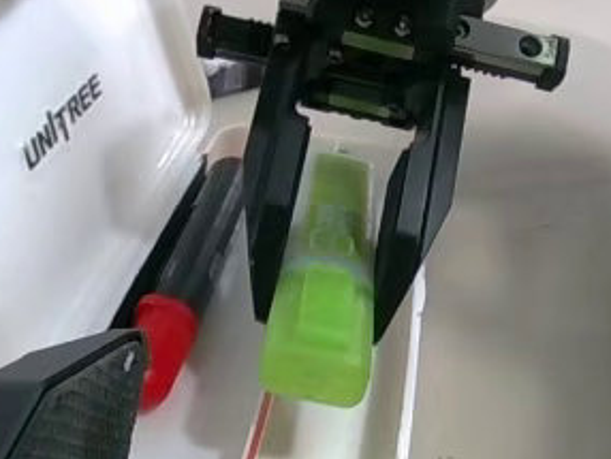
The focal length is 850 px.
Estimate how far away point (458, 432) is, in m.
0.21
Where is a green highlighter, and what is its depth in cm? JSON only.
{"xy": [319, 334], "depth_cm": 18.6}
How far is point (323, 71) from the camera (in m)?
0.21
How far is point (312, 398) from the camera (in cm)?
18.8
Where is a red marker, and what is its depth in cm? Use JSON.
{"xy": [171, 312], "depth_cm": 21.7}
